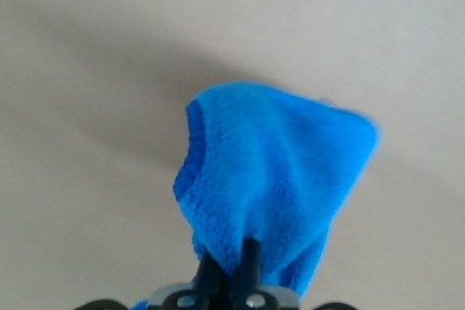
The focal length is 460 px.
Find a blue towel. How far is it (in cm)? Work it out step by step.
Pixel: (276, 158)
Endpoints: (185, 159), (338, 207)
Size in the image = √((338 − 185)² + (207 − 159)²) = 160 px
Real size ≈ 5.7 cm
Distance from the camera = focal length × real size ÷ size in the image = 460 × 5.7 ÷ 160 = 16.4 cm
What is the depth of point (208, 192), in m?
0.147
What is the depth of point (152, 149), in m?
0.474
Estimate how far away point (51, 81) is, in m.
0.469
